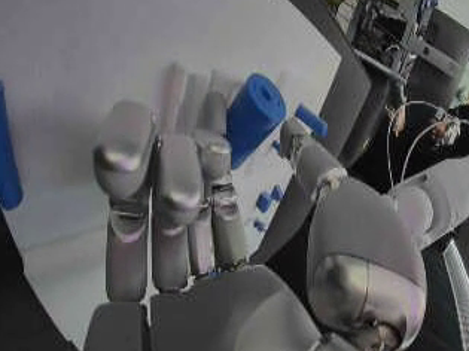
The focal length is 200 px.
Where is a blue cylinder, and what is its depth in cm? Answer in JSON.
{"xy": [255, 115], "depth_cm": 12.9}
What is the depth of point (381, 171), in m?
2.357
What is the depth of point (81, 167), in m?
0.096
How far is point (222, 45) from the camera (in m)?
0.132
